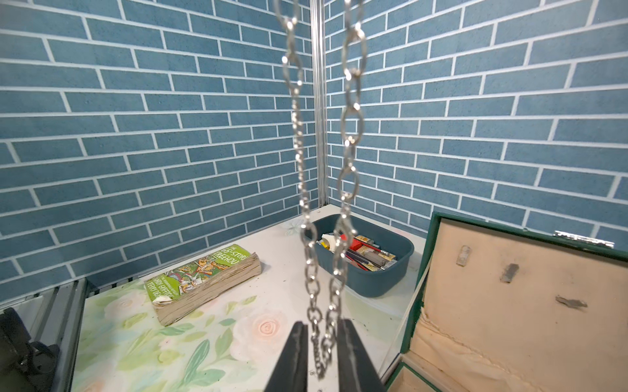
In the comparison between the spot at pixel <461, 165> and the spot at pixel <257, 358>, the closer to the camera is the spot at pixel <257, 358>.
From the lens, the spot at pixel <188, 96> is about 0.553 metres away.
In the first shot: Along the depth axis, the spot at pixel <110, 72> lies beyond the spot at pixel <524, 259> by 0.238 metres.
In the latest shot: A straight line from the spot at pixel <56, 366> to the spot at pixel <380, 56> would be 0.864 metres long.
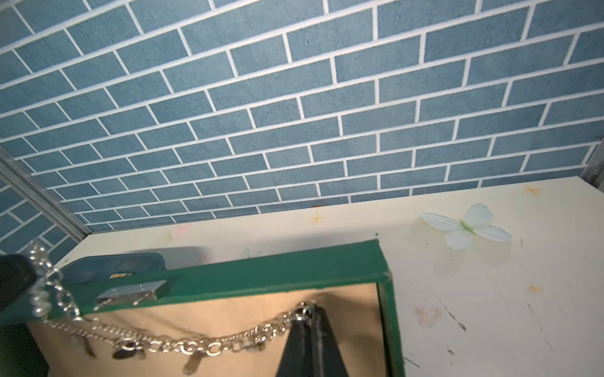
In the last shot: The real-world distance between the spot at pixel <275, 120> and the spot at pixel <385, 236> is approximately 0.272 metres.
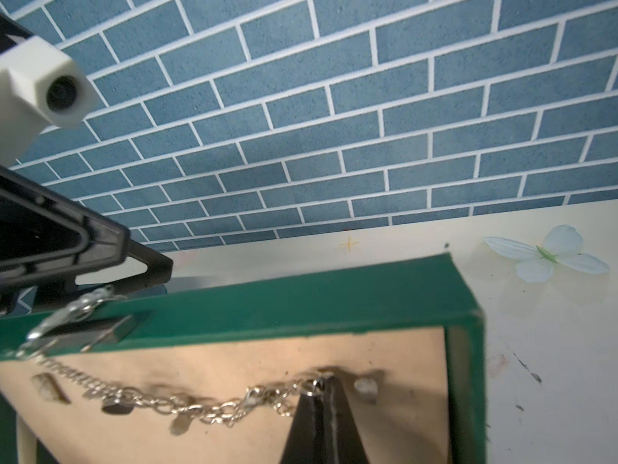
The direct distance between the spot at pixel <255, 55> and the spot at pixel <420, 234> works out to 0.325 metres.
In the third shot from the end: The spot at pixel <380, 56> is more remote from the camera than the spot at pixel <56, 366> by 0.295 metres.
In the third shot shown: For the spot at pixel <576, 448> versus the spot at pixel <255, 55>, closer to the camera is the spot at pixel <576, 448>.
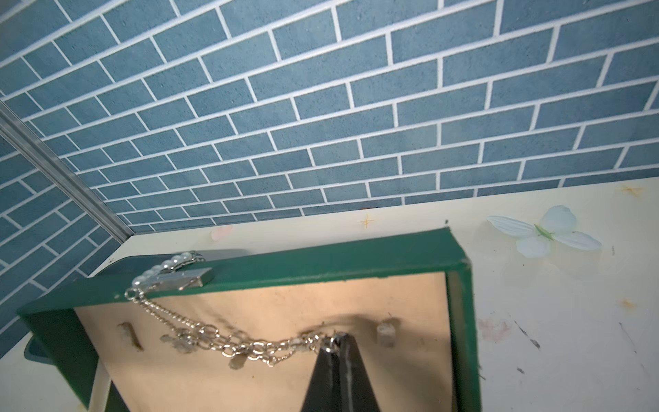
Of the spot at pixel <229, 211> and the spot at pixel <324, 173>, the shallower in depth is the spot at pixel <324, 173>.
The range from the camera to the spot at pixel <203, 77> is 0.373 metres.
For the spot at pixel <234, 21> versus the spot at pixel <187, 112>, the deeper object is the spot at pixel <187, 112>.
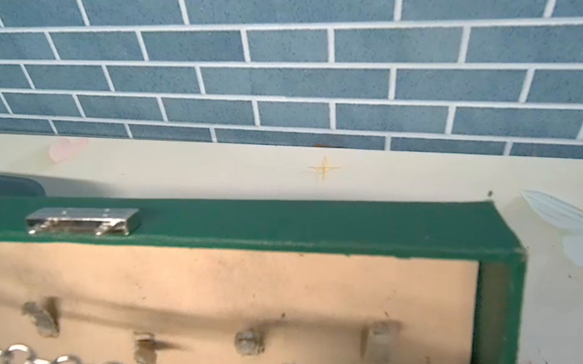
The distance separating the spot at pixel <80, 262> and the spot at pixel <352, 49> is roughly 0.342 metres.
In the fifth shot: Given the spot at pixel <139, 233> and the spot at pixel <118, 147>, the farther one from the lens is the spot at pixel <118, 147>.
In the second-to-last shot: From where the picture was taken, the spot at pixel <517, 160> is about 0.365 metres away.
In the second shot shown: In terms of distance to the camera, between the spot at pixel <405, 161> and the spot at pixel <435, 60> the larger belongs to the spot at pixel <405, 161>.
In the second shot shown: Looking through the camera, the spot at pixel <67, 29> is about 0.332 metres away.
